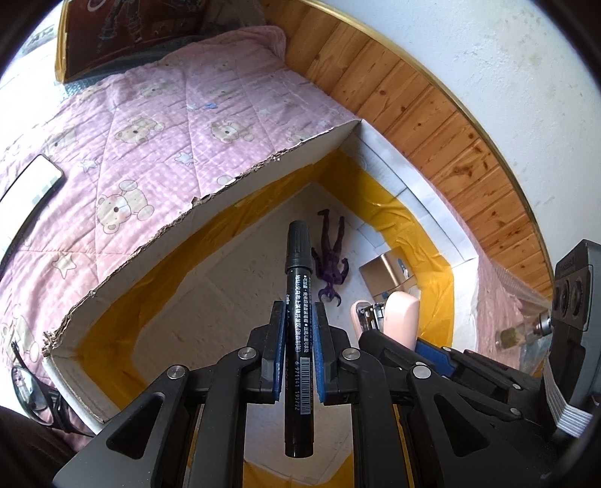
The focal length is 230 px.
Prompt: Say the depth of the surface at (465, 243). Answer in a sentence.
Response: The camera sees the surface at (465, 243) at a depth of 9.0 inches.

Prompt: Which of the surface at (282, 322) and the surface at (346, 388) is at the greater distance from the camera? Answer in a sentence.
Response: Of the pair the surface at (282, 322) and the surface at (346, 388), the one farther out is the surface at (282, 322).

Prompt: How far away does the surface at (219, 57) sit from the point where this was shot? Answer in a sentence.
Response: The surface at (219, 57) lies at roughly 14.3 inches from the camera.

Prompt: Determine whether the surface at (266, 175) is positioned farther from the camera than the surface at (469, 189).
Response: No.

Prompt: Estimate the camera's range to the surface at (444, 224). Answer in a sentence.
Response: The surface at (444, 224) is at a depth of 9.1 inches.

Prompt: What is the Euclidean distance between the surface at (465, 243) and the surface at (282, 322)? Answer in a sentence.
Response: The surface at (282, 322) lies at a distance from the surface at (465, 243) of about 9.8 inches.

Prompt: Distance, the surface at (266, 175) to the surface at (346, 388)? Answer in a sentence.
Response: A straight line from the surface at (266, 175) to the surface at (346, 388) would be 4.6 inches long.

